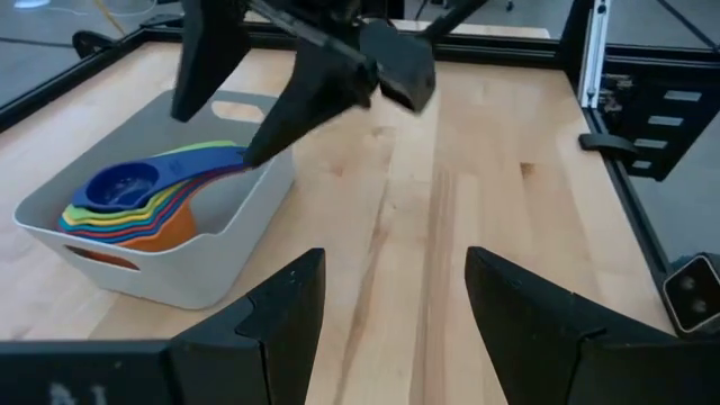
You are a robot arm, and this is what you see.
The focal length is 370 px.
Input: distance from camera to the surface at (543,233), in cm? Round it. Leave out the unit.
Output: 32
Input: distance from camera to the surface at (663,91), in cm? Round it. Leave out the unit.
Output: 54
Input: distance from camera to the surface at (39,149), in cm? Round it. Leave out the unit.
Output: 43
